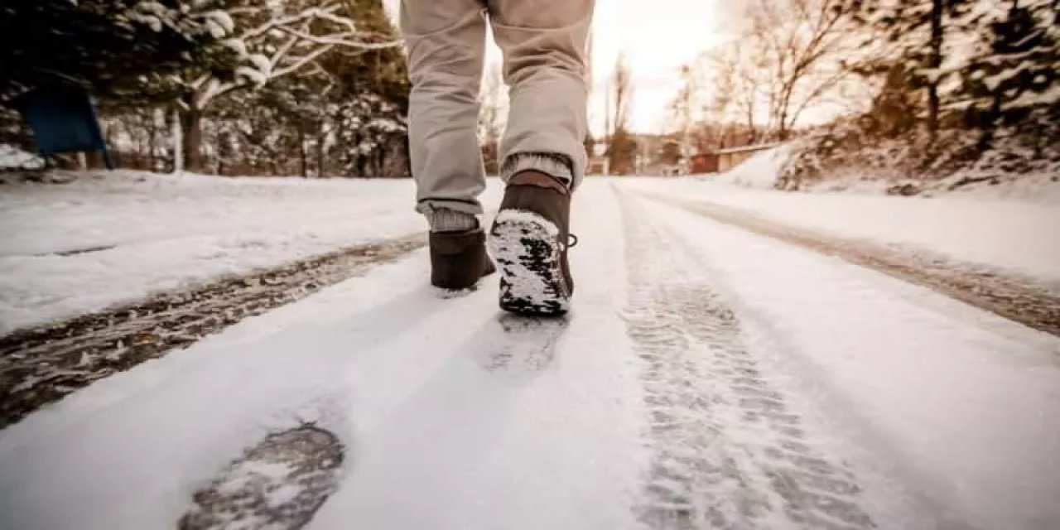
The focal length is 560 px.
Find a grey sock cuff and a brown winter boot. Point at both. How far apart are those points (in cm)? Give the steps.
Grey sock cuff: at (540, 165), depth ~ 89.9 cm
Brown winter boot: at (534, 245), depth ~ 85.5 cm
Gap in the image plane ~ 13.1 cm
Depth gap = 89.9 - 85.5 = 4.4 cm
Straight-line distance = sqrt(gap in the image plane**2 + depth gap**2) = sqrt(13.1**2 + 4.4**2) = 13.8 cm
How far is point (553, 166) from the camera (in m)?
0.902
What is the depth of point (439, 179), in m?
0.960
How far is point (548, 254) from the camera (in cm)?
85.7
